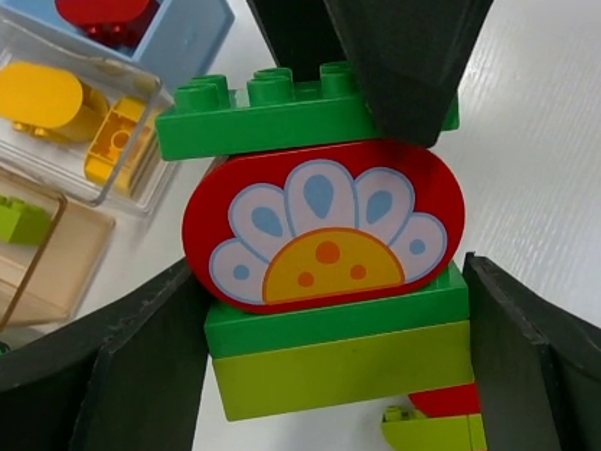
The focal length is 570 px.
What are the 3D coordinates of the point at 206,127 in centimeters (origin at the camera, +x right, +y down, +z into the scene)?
(-1.9, -2.0, 11.9)

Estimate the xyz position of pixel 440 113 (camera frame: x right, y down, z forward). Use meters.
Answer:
(0.026, -0.021, 0.104)

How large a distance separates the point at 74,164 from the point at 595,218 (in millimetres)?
339

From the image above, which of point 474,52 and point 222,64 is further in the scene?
point 222,64

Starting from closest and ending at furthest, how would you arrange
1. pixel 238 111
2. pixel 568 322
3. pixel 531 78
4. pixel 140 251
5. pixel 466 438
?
pixel 568 322
pixel 238 111
pixel 466 438
pixel 531 78
pixel 140 251

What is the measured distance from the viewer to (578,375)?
0.225 feet

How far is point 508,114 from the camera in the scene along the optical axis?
0.347 meters

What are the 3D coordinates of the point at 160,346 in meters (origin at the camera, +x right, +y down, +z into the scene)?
(-0.026, 0.023, 0.110)

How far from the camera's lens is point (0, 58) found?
0.416 metres

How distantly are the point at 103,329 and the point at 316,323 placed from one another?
0.050 meters

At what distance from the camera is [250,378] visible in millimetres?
140

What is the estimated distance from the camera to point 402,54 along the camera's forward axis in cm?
9.8

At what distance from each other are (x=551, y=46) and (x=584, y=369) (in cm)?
33.5

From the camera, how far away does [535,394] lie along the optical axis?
0.085 m

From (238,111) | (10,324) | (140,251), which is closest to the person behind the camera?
(238,111)

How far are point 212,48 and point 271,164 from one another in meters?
0.291

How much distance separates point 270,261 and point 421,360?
1.79 inches

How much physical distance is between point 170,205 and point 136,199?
2.2 centimetres

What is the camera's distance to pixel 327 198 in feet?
0.404

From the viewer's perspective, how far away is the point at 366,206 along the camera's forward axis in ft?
0.406

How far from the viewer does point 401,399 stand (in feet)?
1.096

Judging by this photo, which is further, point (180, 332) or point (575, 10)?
point (575, 10)

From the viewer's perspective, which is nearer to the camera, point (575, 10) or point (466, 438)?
point (466, 438)
